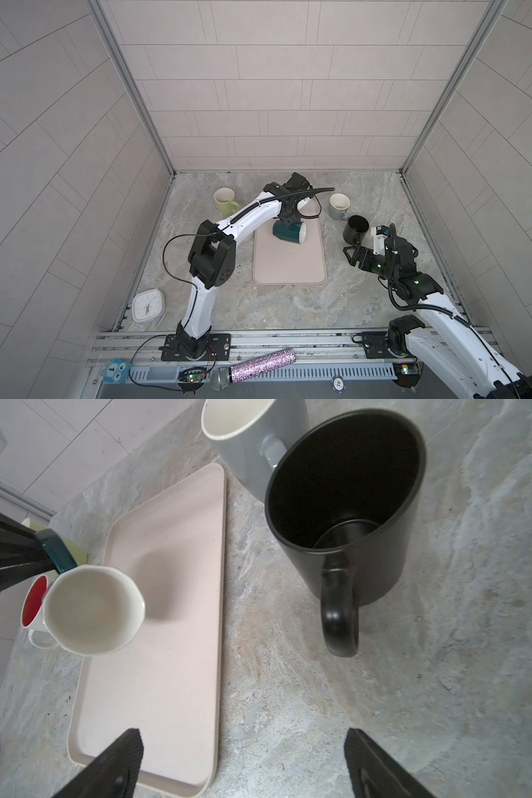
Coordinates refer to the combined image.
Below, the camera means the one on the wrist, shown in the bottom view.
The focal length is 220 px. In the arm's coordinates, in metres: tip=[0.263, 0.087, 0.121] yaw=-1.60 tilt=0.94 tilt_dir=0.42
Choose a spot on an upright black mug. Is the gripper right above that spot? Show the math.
Upright black mug: at (348, 501)
Where the gripper would land: (313, 720)
Offset right in the image ≈ 0.054 m
Offset up in the image ≈ 0.156 m
Image right, in the arm's axes = (cos(yaw), sin(yaw)) = (cos(-1.60), sin(-1.60)) = (-0.029, -1.000)
Image up, in the arm's axes = (-sin(yaw), cos(yaw)) = (1.000, -0.029)
Move = offset right * image right + offset up * image up = 0.054 * (-0.029, -1.000) + 0.156 * (1.000, -0.029) = (0.154, -0.059) m
Target = tip + move = (0.263, 0.087) + (0.154, -0.059) = (0.417, 0.028) m
Length of the move = sqrt(0.154^2 + (-0.059)^2) = 0.165 m
Lined up (within 0.02 m)? 0.165 >= 0.02, so no
